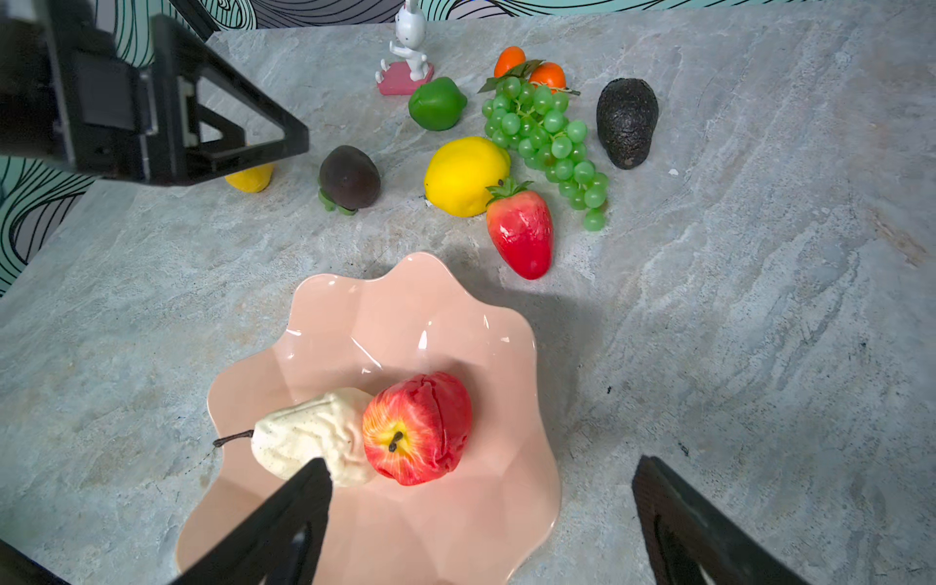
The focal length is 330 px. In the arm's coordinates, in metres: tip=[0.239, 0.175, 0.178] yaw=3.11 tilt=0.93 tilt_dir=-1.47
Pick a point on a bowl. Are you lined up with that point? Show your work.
Bowl: pixel (453, 531)
Spot straight below the gripper: (514, 466)
Offset right in the image ≈ -0.045 m
Offset up in the image ≈ -0.036 m
Image right, in the arm's axes = (cos(yaw), sin(yaw)) = (cos(3.11), sin(3.11)) = (-1.000, 0.032)
Image up, in the arm's axes = (-sin(yaw), cos(yaw)) = (-0.032, -1.000)
Move = offset right × image right + offset up × image up = -0.045 × (-1.000, 0.032) + (-0.036) × (-0.032, -1.000) = (0.046, 0.035) m
Target = tip + move = (0.239, 0.175) + (0.046, 0.035) = (0.285, 0.210) m
Length of the move = √(0.046² + 0.035²) = 0.058 m
Lined up (within 0.02 m)? 0.058 ≥ 0.02, so no
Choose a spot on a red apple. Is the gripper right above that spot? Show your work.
Red apple: pixel (417, 417)
Spot straight below the gripper: (514, 466)
Offset right in the image ≈ -0.055 m
Offset up in the image ≈ 0.025 m
Image right, in the arm's axes = (cos(yaw), sin(yaw)) = (cos(3.11), sin(3.11)) = (-1.000, 0.032)
Image up, in the arm's axes = (-sin(yaw), cos(yaw)) = (-0.032, -1.000)
Move = offset right × image right + offset up × image up = -0.055 × (-1.000, 0.032) + 0.025 × (-0.032, -1.000) = (0.054, -0.027) m
Target = tip + move = (0.239, 0.175) + (0.054, -0.027) = (0.293, 0.148) m
Length of the move = √(0.054² + (-0.027)²) = 0.060 m
Lined up (within 0.02 m)? 0.060 ≥ 0.02, so no
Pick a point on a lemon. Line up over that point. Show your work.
Lemon: pixel (469, 163)
Spot straight below the gripper: (514, 466)
Offset right in the image ≈ -0.026 m
Offset up in the image ≈ 0.232 m
Image right, in the arm's axes = (cos(yaw), sin(yaw)) = (cos(3.11), sin(3.11)) = (-1.000, 0.032)
Image up, in the arm's axes = (-sin(yaw), cos(yaw)) = (-0.032, -1.000)
Move = offset right × image right + offset up × image up = -0.026 × (-1.000, 0.032) + 0.232 × (-0.032, -1.000) = (0.019, -0.233) m
Target = tip + move = (0.239, 0.175) + (0.019, -0.233) = (0.258, -0.058) m
Length of the move = √(0.019² + (-0.233)²) = 0.234 m
Lined up before moving (within 0.02 m)? 0.234 ≥ 0.02, so no
